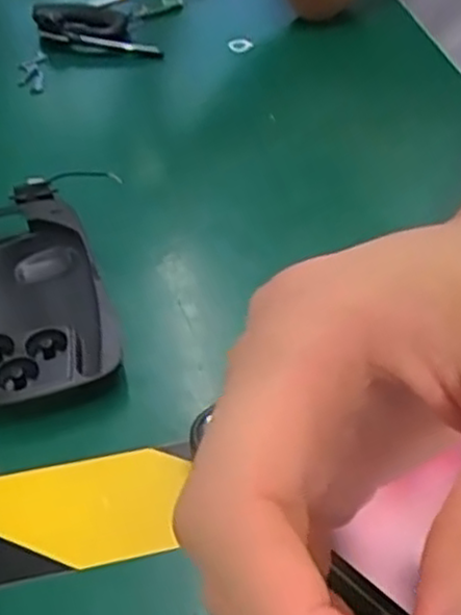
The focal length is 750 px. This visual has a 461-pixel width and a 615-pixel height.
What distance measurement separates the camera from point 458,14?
622mm

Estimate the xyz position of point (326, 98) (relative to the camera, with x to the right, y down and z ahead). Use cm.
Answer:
(6.9, -14.7, 54.0)

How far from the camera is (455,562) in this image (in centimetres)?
12.1

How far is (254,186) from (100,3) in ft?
0.548

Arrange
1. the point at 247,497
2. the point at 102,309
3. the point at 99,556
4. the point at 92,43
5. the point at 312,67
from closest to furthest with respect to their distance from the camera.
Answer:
the point at 247,497 < the point at 99,556 < the point at 102,309 < the point at 92,43 < the point at 312,67

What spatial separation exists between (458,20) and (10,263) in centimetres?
47.0

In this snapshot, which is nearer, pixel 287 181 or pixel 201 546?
pixel 201 546

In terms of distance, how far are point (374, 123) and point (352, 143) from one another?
0.86 inches

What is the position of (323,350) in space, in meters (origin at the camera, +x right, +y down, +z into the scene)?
(0.017, 0.008, 0.136)

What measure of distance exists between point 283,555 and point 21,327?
18.4 cm

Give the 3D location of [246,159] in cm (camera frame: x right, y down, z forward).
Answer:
(1.2, -10.8, 56.0)

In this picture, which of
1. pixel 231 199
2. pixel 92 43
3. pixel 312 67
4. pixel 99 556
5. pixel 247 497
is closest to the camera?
pixel 247 497

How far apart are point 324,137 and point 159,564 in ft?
1.367

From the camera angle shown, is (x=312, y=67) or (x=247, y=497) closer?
(x=247, y=497)

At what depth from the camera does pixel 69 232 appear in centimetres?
31.6

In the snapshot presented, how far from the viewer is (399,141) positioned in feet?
1.972

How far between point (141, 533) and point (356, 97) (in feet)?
1.350

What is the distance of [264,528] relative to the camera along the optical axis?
0.384 ft

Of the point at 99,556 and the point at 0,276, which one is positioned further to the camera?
the point at 0,276

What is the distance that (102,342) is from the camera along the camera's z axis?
0.273m

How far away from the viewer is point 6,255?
31.6cm

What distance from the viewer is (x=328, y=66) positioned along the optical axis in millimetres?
514

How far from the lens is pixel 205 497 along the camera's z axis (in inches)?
4.75
